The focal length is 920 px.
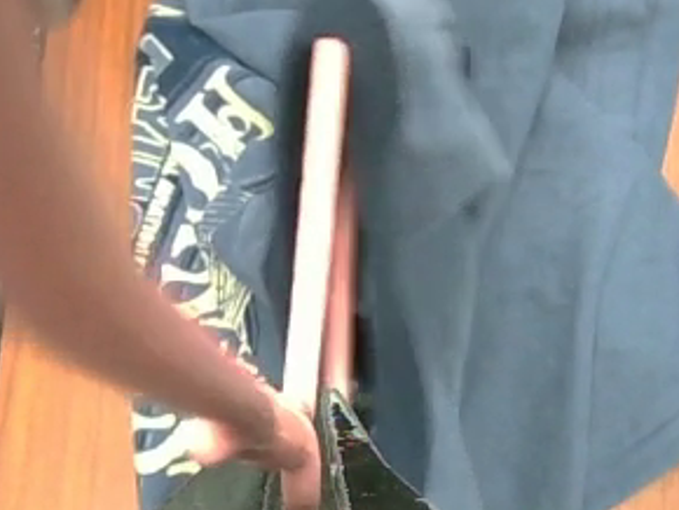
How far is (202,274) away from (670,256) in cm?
19.5

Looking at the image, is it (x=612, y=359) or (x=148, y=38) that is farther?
(x=148, y=38)

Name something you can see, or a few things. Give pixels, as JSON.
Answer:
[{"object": "hanger", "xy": [324, 235]}]

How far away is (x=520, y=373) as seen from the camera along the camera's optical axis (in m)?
0.375

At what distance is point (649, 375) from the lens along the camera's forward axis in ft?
1.207

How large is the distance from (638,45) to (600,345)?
137 mm

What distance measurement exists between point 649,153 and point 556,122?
46 mm

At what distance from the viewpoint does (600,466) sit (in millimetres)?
368

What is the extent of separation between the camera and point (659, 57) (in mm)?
413

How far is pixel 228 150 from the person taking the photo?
401mm

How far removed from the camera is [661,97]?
16.19 inches

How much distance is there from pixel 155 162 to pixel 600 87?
199mm

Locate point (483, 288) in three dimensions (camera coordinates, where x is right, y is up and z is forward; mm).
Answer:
(60, -15, 390)

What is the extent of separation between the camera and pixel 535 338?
37.6 centimetres

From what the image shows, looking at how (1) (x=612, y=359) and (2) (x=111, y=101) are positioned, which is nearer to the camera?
(1) (x=612, y=359)

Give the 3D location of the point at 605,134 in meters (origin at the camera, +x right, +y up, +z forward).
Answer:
(0.111, 0.050, 0.390)

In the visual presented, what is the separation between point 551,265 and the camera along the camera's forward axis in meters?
0.382
